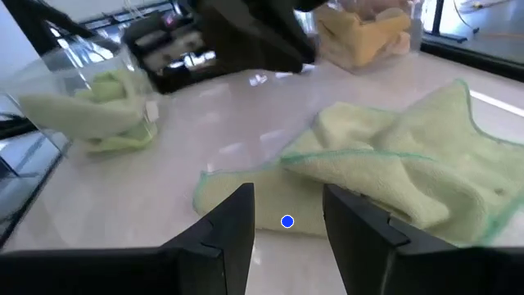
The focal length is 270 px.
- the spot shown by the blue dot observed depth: 263mm
